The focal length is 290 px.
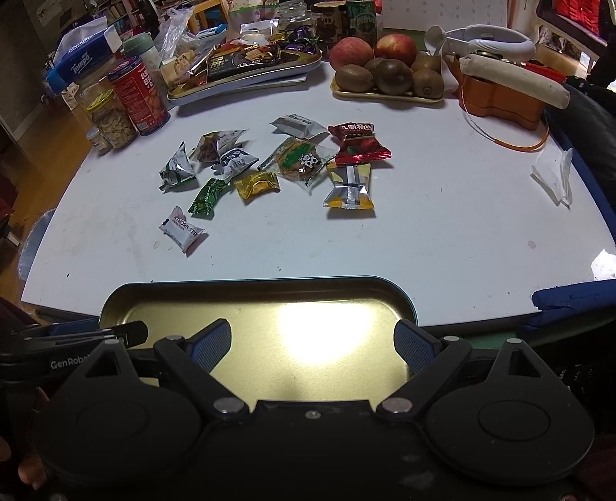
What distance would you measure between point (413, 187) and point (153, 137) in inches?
18.77

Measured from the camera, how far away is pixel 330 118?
394 mm

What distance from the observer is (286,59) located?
1.405 ft

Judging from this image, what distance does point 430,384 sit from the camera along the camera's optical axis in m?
0.06

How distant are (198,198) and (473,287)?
320mm

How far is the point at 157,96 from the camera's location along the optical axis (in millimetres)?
434

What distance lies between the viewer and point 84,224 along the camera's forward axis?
376 millimetres

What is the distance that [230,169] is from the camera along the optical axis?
329 millimetres

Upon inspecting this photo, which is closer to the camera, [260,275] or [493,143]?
[260,275]

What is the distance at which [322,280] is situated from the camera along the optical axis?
236mm

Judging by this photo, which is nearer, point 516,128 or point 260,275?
point 260,275

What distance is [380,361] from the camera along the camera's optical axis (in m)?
0.22

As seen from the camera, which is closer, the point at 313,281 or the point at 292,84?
the point at 313,281

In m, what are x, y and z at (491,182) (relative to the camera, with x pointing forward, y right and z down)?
(0.299, 0.218, -0.090)

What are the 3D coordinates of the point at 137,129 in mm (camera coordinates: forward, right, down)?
(462, -359, -257)

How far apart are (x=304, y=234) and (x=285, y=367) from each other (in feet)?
0.44

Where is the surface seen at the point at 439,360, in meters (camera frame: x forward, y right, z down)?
(0.074, 0.036, 0.031)

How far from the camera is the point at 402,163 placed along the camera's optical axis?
32.9 cm

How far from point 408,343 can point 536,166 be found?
0.35 m

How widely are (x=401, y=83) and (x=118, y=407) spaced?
1.477 feet

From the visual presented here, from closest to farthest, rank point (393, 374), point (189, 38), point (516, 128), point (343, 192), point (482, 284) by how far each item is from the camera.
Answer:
point (393, 374) → point (482, 284) → point (343, 192) → point (516, 128) → point (189, 38)

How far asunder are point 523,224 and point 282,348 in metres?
0.29

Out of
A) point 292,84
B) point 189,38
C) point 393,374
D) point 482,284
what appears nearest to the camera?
point 393,374
